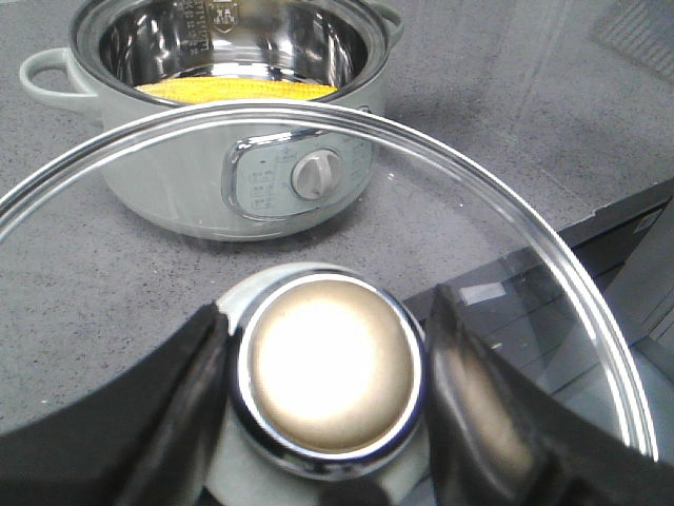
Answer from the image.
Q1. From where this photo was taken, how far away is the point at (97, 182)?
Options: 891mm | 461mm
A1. 461mm

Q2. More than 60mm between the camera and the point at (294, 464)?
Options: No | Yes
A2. Yes

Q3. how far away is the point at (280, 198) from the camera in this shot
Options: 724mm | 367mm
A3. 367mm

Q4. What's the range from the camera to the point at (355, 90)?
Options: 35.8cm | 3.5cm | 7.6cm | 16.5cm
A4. 35.8cm

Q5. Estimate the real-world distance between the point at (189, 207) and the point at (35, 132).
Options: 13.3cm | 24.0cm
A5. 24.0cm

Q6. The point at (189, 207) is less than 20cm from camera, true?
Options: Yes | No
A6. No

